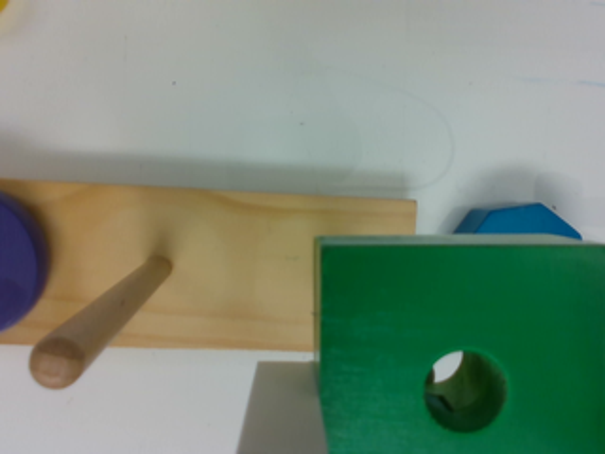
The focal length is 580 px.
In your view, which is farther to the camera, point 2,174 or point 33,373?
point 2,174

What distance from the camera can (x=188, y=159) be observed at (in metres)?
0.33

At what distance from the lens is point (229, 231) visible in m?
0.31

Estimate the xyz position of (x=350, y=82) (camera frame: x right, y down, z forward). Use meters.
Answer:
(0.027, -0.081, 0.329)

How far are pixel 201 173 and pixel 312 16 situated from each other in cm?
10.8

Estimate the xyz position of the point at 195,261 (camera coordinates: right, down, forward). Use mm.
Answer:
(-58, 19, 311)

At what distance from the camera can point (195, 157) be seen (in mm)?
327

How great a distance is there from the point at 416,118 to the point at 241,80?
0.10m

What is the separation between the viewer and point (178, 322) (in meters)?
0.31

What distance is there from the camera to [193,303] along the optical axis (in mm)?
313

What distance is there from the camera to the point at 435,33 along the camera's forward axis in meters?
0.33

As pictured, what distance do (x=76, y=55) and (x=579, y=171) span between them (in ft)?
0.96

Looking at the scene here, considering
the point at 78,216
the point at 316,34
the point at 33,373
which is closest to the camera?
the point at 33,373

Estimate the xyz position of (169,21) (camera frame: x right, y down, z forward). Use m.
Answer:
(-0.074, -0.112, 0.321)

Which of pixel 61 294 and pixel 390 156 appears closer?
pixel 61 294

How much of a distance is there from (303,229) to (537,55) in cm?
16.9

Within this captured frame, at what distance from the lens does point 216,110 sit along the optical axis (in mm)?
326

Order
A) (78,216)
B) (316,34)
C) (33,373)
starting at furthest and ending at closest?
(316,34) > (78,216) > (33,373)

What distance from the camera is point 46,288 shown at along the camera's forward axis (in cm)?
30.6

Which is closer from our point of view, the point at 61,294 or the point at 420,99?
the point at 61,294

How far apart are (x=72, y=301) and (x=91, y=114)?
10.2cm

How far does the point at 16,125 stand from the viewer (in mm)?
319

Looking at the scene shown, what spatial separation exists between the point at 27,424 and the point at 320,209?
20.6cm
